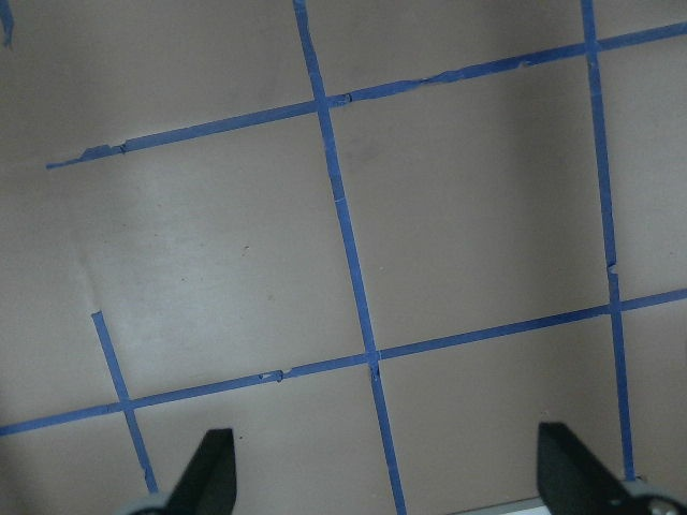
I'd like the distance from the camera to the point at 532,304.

Somewhere near 0.476 meters.

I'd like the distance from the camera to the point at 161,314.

Somewhere near 0.471 meters.

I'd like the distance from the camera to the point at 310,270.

Somewhere near 0.465 meters.

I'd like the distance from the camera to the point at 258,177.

Somewhere near 0.446 meters.

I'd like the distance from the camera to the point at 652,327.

Somewhere near 0.483 meters.

